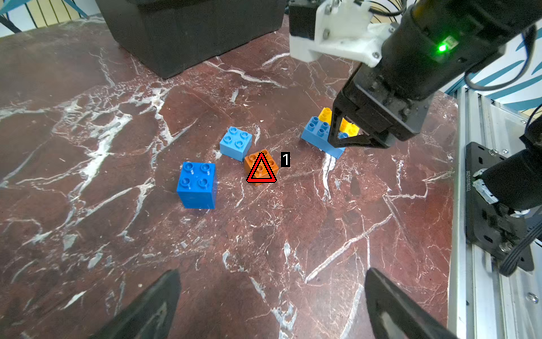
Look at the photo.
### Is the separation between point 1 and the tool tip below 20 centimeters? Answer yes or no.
Yes

